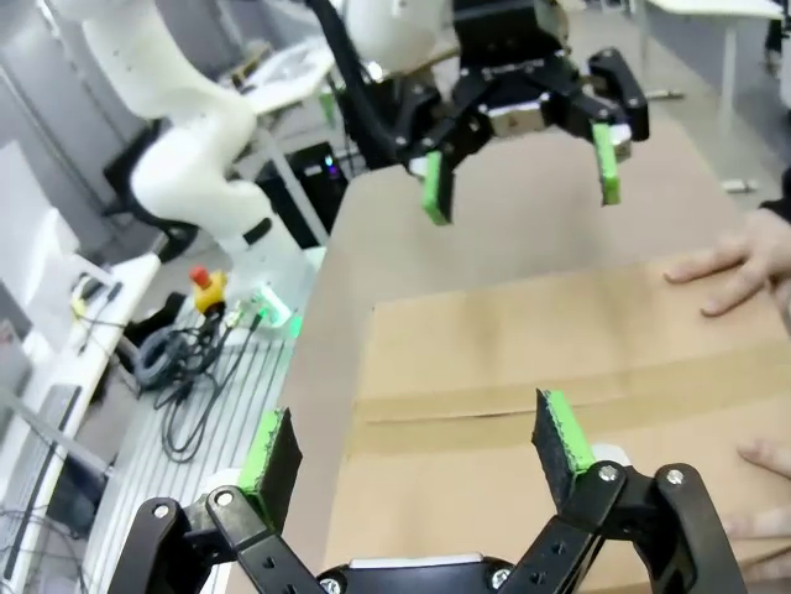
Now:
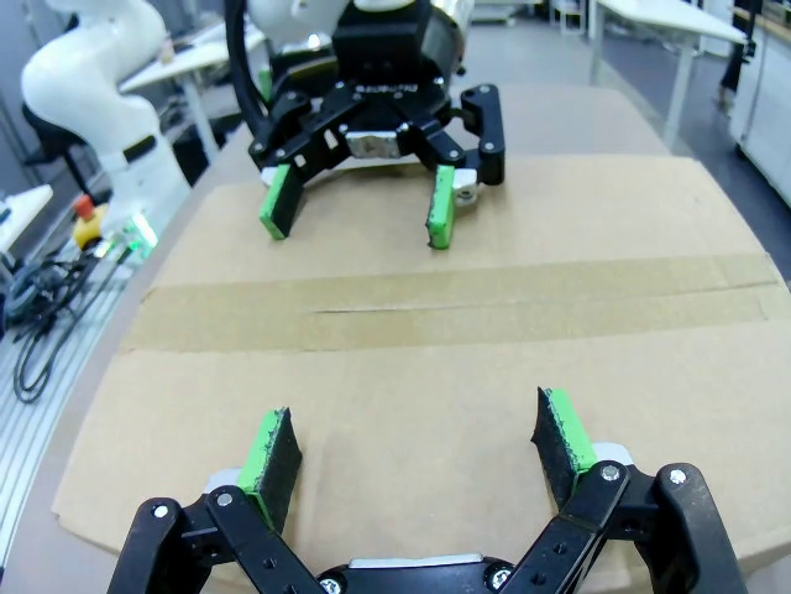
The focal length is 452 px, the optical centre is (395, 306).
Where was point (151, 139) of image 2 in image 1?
[266, 220]
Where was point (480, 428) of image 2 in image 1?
hidden
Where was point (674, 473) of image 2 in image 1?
on the gripper
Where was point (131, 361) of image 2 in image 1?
[360, 466]
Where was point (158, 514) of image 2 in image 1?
on the gripper
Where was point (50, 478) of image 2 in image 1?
hidden
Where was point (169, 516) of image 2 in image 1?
on the gripper
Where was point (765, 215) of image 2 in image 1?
out of view
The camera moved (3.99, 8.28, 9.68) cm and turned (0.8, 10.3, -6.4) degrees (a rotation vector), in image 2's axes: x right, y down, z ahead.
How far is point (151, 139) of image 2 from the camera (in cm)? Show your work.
In image 1: (266, 220)
Lens distortion: too large to triangulate
Depth by eye ≈ 55.3 cm
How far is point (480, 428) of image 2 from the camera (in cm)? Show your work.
In image 1: hidden, so can't triangulate
Depth by eye ≈ 15.2 cm
